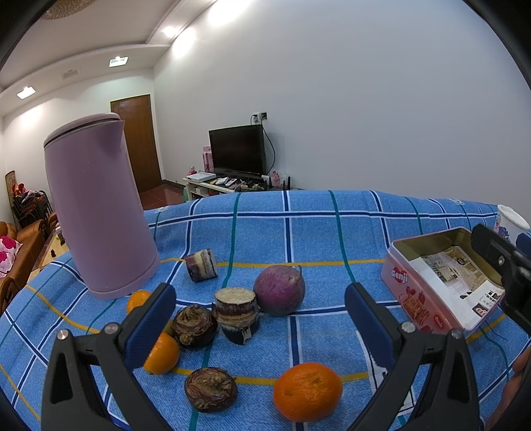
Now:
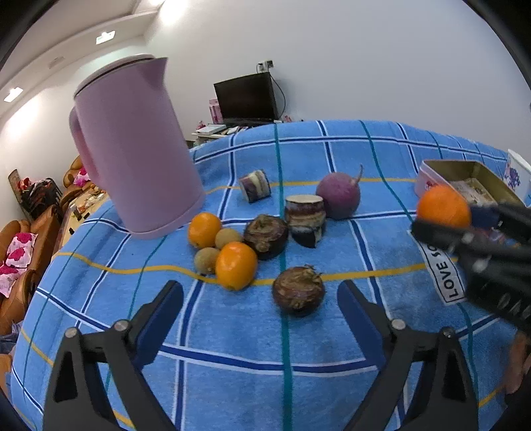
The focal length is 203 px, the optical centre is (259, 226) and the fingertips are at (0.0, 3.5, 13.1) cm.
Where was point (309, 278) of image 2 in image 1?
[216, 385]
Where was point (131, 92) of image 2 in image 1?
[89, 156]
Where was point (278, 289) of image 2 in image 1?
[187, 387]
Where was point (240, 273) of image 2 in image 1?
[158, 362]
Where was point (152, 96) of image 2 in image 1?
[109, 161]
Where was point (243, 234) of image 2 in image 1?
[172, 322]
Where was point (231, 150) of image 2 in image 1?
[190, 218]
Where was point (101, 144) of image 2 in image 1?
[62, 201]
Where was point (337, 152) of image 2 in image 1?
[297, 230]
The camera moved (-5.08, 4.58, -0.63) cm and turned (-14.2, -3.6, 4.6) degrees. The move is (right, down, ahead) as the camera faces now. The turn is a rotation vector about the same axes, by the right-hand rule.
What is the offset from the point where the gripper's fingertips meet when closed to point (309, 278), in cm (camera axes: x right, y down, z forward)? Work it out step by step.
In image 1: (216, 385)
Lens distortion: too large to triangulate
Estimated depth ~ 14.4 cm
Right of the camera ~ 3.7 cm
Down from the camera ~ 3.9 cm
From the fingertips = (right, down, depth) - fingertips = (3.7, 3.9, 14.4) - (0.0, 3.5, 13.1) = (3.7, 0.4, 1.3) cm
Between the fingers? maybe
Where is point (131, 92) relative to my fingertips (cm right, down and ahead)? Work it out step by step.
In image 1: (89, 156)
Lens distortion: too large to triangulate
Estimated depth ~ 14.8 cm
Right of the camera ~ -13.6 cm
Down from the camera ~ -14.2 cm
From the fingertips = (right, down, depth) - fingertips = (-13.6, -14.2, 14.8) - (0.0, 3.5, 13.1) = (-13.6, -17.7, 1.7) cm
Between the fingers? no
